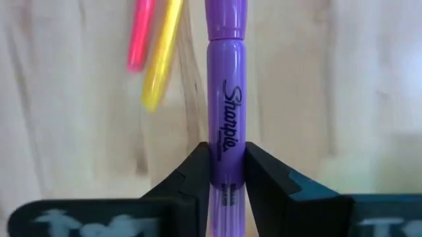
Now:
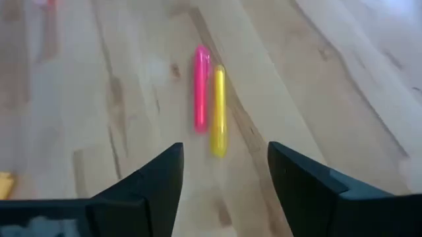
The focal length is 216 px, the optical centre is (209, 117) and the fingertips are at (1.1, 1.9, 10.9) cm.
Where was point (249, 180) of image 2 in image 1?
[178, 140]
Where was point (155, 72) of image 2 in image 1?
out of view
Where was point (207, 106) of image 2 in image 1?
[148, 42]
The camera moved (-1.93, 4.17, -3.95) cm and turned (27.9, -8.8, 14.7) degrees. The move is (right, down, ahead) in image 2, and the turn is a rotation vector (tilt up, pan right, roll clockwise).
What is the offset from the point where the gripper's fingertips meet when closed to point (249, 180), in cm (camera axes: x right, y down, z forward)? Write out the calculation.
Match in image 1: (178, 140)
Lens distortion: small
Without the rotation = (178, 140) rotated by (-27.9, 8.8, -14.7) degrees = (233, 265)
Disparity in y = 265 - 180 = 85 px
Pixels from centre = 265 - 117 = 148 px
Depth = (focal length × move down - pixels from centre × move ahead) / disparity = (216 × 4.17 - 148 × (-3.95)) / 85 = (900.72 - (-584.6)) / 85 = 1485.32 / 85 = 17.5 cm
Right of the camera = (x - centre x) × depth / focal length = (249 - 209) × 17.5 / 216 = 3.2 cm
Down from the camera = (y - centre y) × depth / focal length = (180 - 117) × 17.5 / 216 = 5.1 cm
From the fingertips = (right, down, depth) - fingertips = (3.2, 5.1, 17.5) - (1.1, 1.9, 10.9) = (2.1, 3.2, 6.6) cm
If I closed now, would that point be between the fingertips? no
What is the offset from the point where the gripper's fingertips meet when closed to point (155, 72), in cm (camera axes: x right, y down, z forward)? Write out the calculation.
Match in image 1: out of view, so can't triangulate
Depth ≈ 22.7 cm
Right of the camera = (x - centre x) × depth / focal length = (155 - 209) × 22.7 / 216 = -5.7 cm
Down from the camera = (y - centre y) × depth / focal length = (72 - 117) × 22.7 / 216 = -4.7 cm
From the fingertips = (right, down, depth) - fingertips = (-5.7, -4.7, 22.7) - (1.1, 1.9, 10.9) = (-6.8, -6.6, 11.8) cm
If I closed now, would that point be between the fingertips? no
